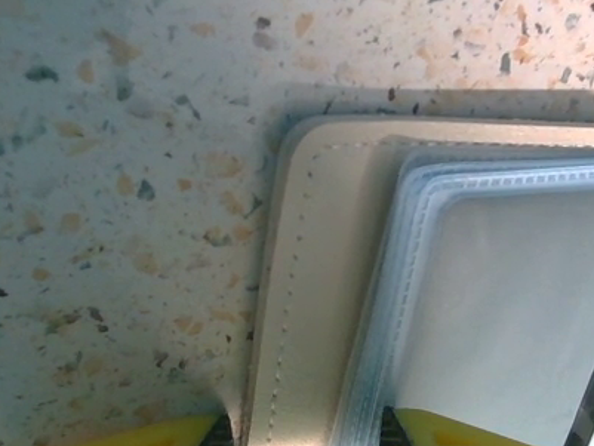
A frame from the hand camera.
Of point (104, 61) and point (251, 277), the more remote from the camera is point (251, 277).
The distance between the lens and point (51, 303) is 69 mm.
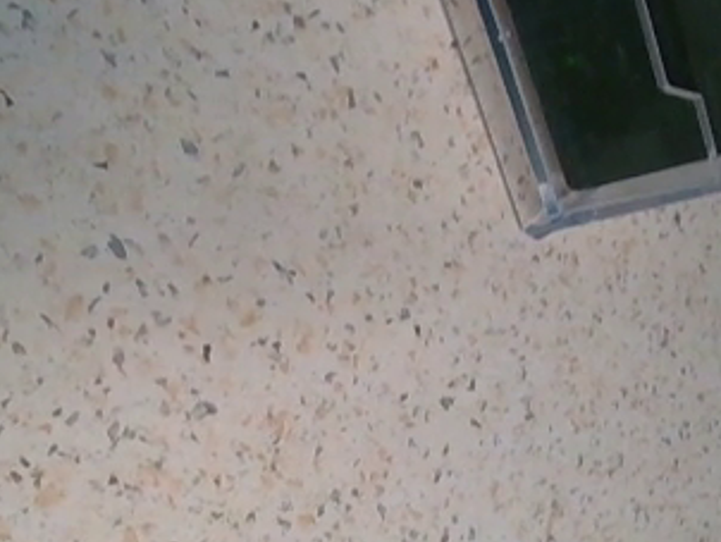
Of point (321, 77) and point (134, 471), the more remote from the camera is point (321, 77).
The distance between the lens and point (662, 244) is 297 mm.
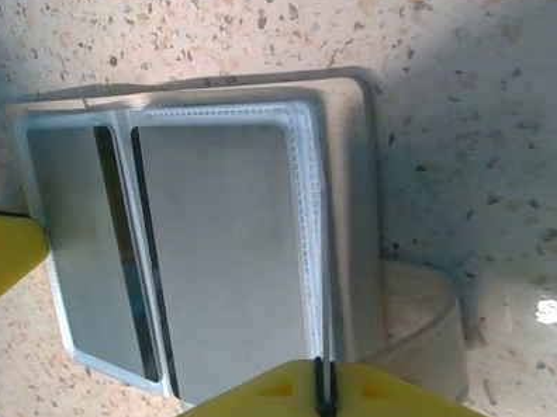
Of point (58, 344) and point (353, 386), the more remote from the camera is point (58, 344).
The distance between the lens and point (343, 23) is 118 mm.
